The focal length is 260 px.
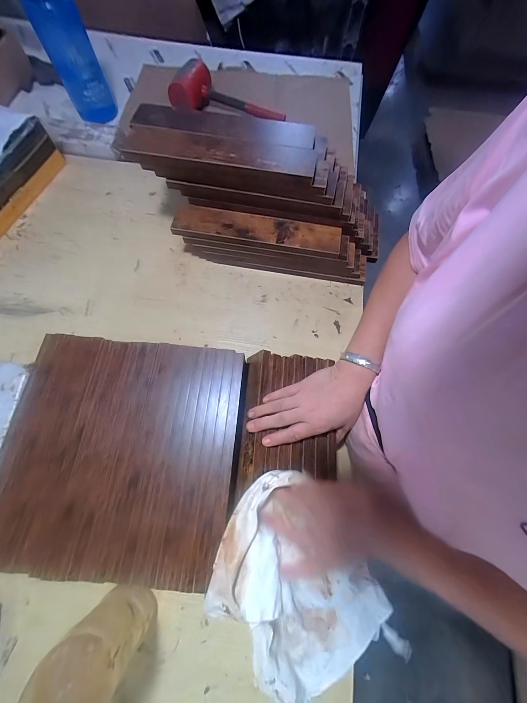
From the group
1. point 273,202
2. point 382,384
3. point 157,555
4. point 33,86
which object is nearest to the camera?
point 382,384

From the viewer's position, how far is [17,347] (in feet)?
1.586

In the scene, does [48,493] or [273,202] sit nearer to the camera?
[48,493]

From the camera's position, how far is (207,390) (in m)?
0.400

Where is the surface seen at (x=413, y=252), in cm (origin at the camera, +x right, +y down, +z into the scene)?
(19.5, -12.9, 34.5)

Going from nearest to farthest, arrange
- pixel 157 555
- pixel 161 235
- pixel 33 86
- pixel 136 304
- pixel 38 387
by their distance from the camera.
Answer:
pixel 157 555
pixel 38 387
pixel 136 304
pixel 161 235
pixel 33 86

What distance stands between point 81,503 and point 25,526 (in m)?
0.069

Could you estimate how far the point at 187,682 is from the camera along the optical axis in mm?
336

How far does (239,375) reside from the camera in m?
0.410

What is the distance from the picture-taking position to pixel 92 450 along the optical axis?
369 millimetres

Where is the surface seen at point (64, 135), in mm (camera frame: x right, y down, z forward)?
(-495, -538, 657)

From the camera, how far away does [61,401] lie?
393 mm

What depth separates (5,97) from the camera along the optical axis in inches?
32.54

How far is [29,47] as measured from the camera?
3.072 feet

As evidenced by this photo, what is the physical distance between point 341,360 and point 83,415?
38.8 centimetres

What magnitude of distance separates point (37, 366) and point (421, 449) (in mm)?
530

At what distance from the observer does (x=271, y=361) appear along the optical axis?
42.0cm

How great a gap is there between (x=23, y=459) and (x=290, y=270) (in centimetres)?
52.3

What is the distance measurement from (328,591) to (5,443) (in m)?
0.469

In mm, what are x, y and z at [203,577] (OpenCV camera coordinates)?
(-72, 271, 317)

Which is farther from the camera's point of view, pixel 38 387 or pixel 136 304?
pixel 136 304

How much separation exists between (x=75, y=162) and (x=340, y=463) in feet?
3.034

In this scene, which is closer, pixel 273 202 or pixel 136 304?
pixel 273 202
